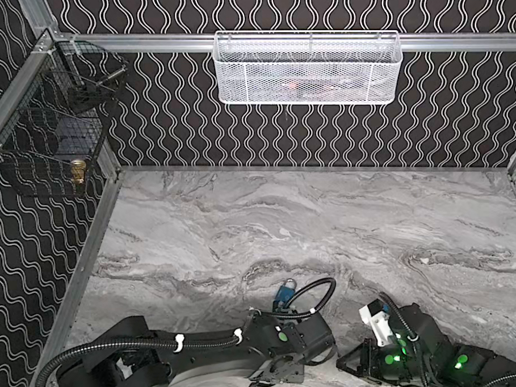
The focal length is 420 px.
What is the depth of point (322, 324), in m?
0.69
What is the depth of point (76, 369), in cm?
46.9
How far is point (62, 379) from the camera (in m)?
0.47
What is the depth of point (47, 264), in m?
0.95
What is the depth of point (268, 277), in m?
1.01
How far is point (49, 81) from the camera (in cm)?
97.3
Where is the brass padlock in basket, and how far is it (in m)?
(78, 165), 0.828 m
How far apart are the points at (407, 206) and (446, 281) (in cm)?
23.4
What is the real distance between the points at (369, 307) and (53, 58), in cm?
83.5
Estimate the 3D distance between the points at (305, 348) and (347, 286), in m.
0.35
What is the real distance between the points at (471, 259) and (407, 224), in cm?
17.5
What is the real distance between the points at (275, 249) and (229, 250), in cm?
11.4
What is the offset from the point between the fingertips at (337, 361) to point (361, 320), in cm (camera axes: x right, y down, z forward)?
4.3, -8.0, -1.3
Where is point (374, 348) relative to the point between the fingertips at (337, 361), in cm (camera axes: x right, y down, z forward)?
5.7, -4.9, -7.5
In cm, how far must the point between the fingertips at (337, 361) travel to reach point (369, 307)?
12.0
